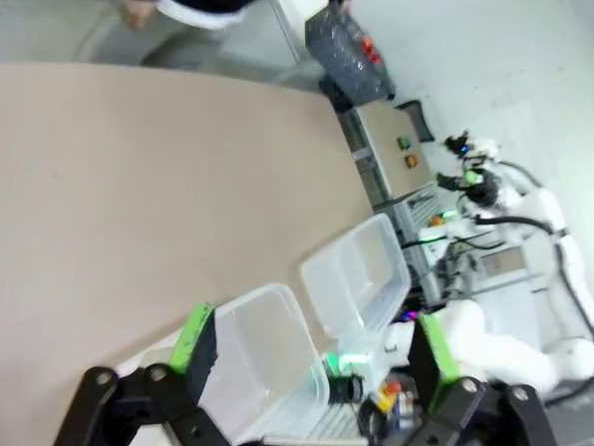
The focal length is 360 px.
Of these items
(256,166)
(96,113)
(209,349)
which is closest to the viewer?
(209,349)

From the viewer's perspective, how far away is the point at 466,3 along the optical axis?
2.26 metres

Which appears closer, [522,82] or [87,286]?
[87,286]

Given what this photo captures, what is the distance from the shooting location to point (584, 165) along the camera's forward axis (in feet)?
6.60

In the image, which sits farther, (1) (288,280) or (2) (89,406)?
(1) (288,280)

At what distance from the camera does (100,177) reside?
1.395ft

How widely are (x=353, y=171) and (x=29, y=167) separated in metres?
0.87

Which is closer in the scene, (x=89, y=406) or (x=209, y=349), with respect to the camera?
(x=89, y=406)

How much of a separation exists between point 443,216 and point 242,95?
5.927 ft

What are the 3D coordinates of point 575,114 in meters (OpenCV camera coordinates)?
(2.042, -0.804, 2.002)

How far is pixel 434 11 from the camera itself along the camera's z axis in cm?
237.4

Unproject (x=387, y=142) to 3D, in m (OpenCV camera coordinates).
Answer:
(0.521, -0.467, 2.013)

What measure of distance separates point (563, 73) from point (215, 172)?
8.993ft

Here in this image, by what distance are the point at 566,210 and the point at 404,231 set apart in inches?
53.55

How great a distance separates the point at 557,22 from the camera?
76.05 inches

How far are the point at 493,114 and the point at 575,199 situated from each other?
89.0 cm

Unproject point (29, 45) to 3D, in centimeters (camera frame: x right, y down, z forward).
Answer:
(-97.9, -65.5, 94.5)

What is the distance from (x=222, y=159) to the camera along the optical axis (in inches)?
24.74

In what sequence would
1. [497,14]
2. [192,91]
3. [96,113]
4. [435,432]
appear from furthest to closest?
[497,14] → [192,91] → [96,113] → [435,432]

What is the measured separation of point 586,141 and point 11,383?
305.8 cm

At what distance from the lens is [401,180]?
6.590 ft

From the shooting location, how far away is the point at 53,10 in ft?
3.41

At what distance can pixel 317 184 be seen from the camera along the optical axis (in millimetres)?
872
